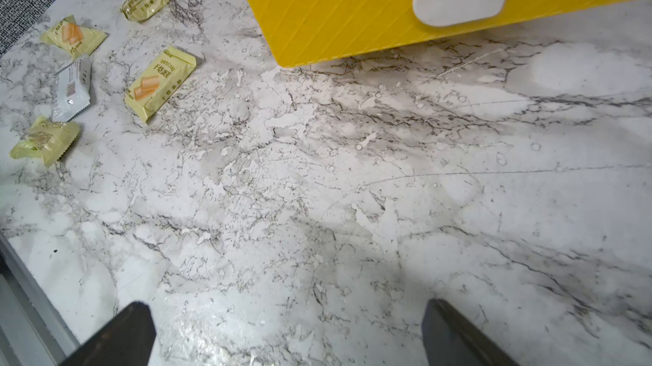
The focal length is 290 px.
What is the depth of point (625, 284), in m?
0.151
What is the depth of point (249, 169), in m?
0.250
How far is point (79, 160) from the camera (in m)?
0.321
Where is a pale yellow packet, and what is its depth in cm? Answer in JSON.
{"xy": [173, 64], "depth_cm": 31.9}
